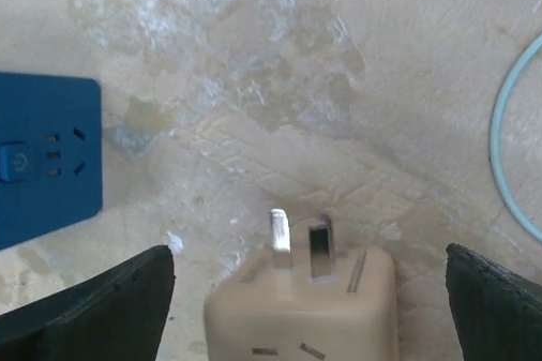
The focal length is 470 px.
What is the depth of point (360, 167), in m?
0.179
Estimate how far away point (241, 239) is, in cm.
19.3
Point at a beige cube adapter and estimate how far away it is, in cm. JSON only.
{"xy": [300, 312], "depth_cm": 12.8}
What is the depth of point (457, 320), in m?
0.134
